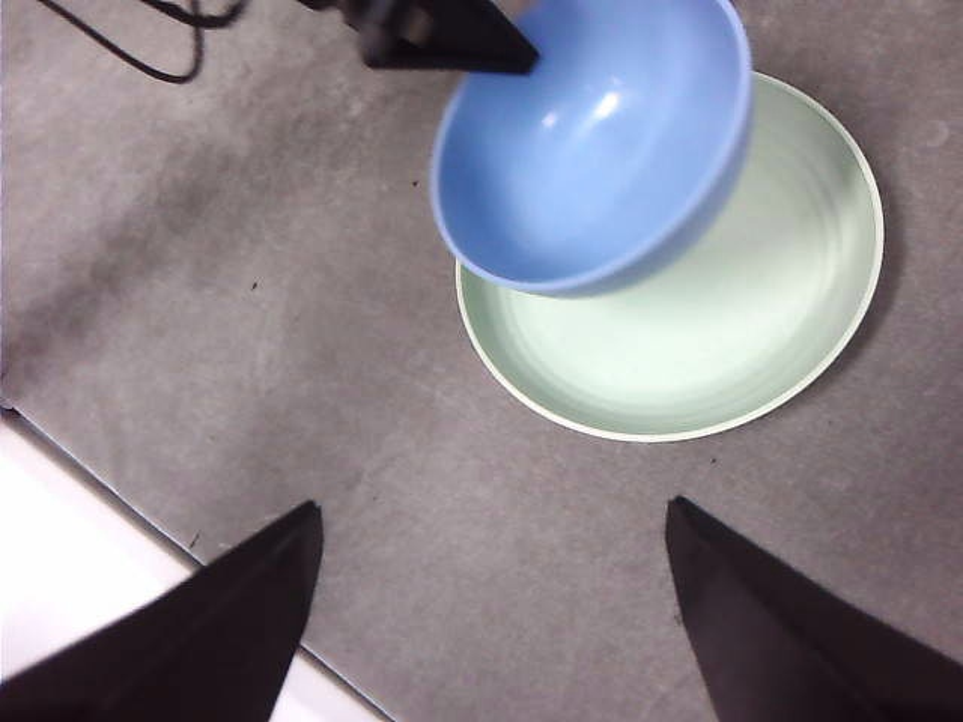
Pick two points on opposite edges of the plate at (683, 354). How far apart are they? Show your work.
Actual span ≈ 19.0 cm
Edges: (520, 398), (872, 173)
Span in pixels = √((872 - 520)² + (398 - 173)²) = 418 px
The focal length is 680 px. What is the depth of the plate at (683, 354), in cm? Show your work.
Distance from the camera = focal length × actual span / span in pixels = 680 × 19.0 / 418 = 30.9 cm
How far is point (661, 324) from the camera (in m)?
0.34
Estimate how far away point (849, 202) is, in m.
0.32
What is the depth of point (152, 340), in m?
0.45
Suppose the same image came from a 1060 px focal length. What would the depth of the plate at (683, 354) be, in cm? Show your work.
Distance from the camera = focal length × actual span / span in pixels = 1060 × 19.0 / 418 = 48.2 cm
